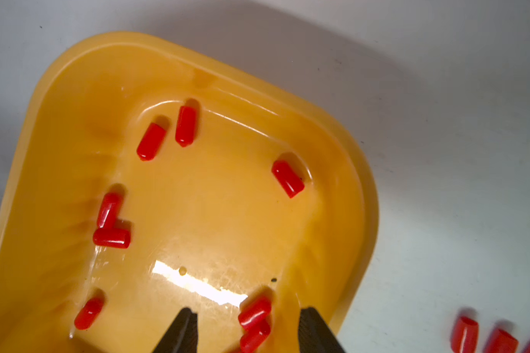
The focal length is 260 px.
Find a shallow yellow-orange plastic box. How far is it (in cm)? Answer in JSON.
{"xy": [225, 238], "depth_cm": 18.0}
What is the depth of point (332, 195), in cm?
15.9
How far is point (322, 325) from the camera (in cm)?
8.3
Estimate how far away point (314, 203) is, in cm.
17.1
